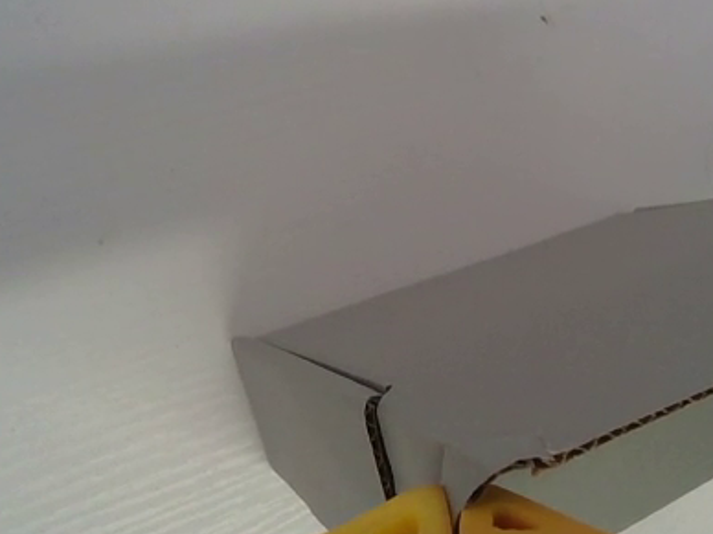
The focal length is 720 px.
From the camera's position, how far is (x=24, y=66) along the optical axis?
203 mm

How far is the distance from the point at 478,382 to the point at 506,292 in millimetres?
68

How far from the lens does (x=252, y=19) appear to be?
22.3 cm

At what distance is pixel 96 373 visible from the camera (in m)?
0.20

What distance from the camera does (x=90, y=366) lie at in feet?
0.65

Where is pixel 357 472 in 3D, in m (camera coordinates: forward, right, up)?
(0.129, 0.000, -0.037)

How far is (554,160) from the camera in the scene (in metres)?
0.25

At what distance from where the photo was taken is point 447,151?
0.24m

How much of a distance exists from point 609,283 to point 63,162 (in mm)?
146

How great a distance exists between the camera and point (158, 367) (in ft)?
0.67

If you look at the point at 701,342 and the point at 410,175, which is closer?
the point at 701,342

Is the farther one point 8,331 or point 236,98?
point 236,98

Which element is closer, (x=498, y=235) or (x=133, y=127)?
(x=133, y=127)

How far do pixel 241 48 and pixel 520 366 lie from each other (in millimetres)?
146

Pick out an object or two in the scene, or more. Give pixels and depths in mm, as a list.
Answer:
- box [644, 316]: 131 mm

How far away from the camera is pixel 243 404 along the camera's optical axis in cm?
20.9

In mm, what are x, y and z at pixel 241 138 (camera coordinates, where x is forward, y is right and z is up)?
(218, -33, 38)

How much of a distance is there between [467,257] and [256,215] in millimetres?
70
